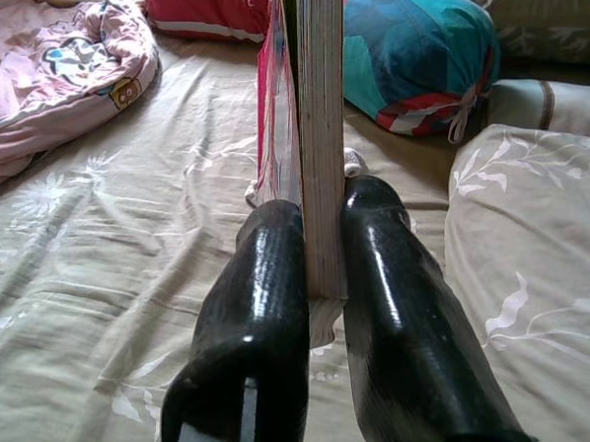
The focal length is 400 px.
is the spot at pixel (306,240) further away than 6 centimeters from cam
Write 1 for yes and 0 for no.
1
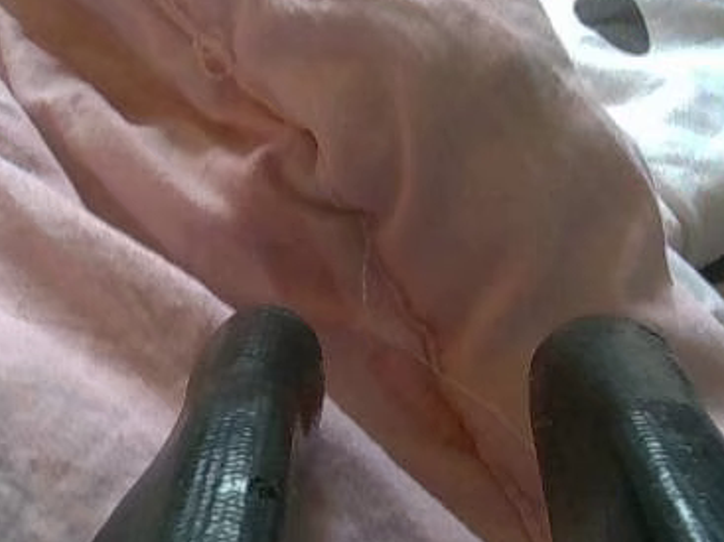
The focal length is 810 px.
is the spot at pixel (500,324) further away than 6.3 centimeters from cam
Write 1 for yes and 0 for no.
1
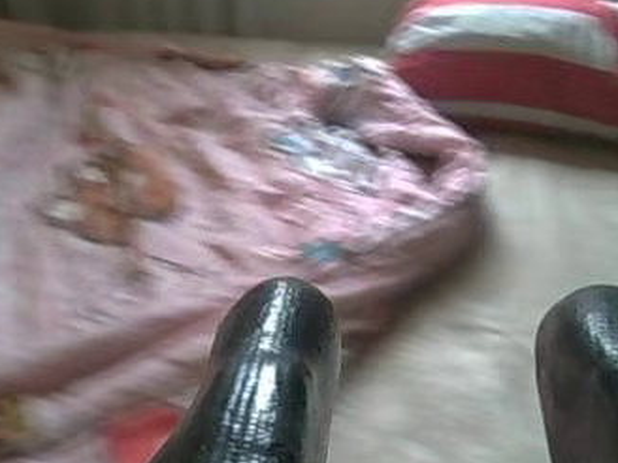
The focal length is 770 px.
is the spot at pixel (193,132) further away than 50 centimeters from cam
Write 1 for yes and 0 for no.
1
